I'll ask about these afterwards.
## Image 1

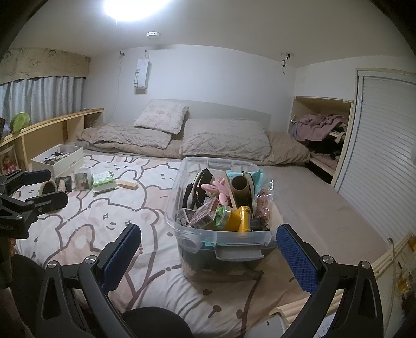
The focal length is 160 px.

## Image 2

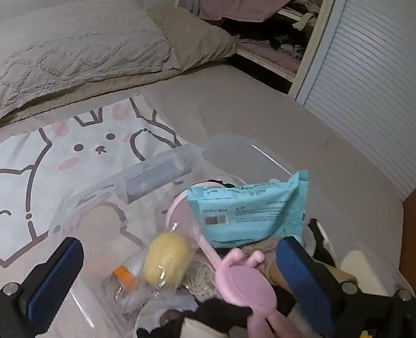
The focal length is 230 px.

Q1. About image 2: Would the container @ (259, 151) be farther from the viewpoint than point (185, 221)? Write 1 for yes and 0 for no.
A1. 1

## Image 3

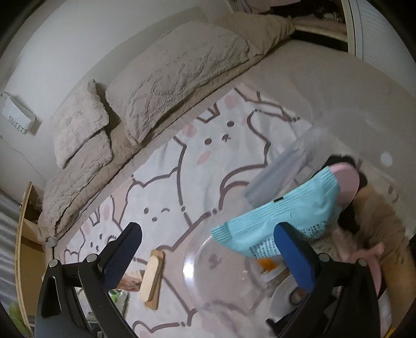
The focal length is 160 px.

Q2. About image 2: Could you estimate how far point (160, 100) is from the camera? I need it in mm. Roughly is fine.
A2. About 691 millimetres.

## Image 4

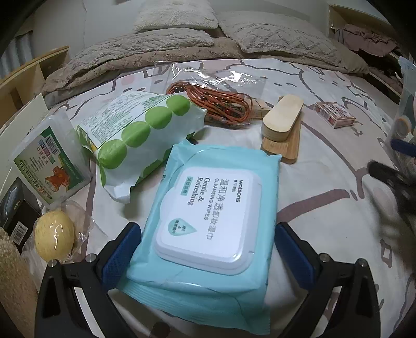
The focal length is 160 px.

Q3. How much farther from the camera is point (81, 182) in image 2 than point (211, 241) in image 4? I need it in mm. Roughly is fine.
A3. 333 millimetres.

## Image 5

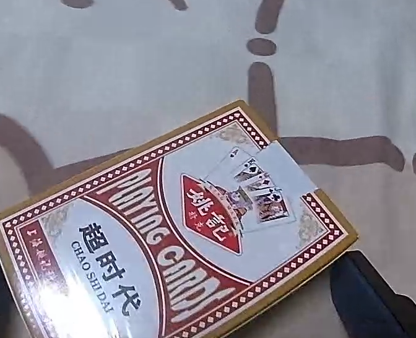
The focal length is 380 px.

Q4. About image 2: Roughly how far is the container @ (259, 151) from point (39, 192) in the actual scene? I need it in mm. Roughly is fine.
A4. About 547 millimetres.

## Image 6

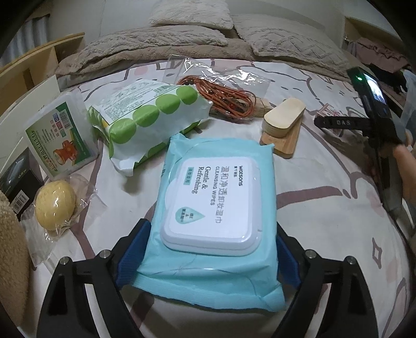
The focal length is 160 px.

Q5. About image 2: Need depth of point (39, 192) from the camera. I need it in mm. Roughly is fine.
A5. About 364 millimetres.

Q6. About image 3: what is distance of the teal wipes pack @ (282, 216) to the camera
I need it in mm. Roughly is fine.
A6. About 112 millimetres.

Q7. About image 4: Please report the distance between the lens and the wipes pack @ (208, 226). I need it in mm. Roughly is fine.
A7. About 87 millimetres.

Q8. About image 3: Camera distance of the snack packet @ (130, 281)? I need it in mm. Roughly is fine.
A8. About 325 millimetres.

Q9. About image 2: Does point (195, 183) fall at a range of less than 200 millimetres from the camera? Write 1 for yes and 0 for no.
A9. 0

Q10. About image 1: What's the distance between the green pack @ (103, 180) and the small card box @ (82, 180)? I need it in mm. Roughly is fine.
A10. About 125 millimetres.

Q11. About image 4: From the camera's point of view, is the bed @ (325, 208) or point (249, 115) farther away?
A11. Point (249, 115).

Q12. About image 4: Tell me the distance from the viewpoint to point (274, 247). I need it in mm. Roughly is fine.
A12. About 100 millimetres.

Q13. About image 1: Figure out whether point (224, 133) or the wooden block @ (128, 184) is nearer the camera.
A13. The wooden block @ (128, 184).

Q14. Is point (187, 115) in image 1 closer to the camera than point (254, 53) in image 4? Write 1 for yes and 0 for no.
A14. 0

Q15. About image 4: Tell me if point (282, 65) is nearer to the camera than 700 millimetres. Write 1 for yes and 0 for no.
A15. 1

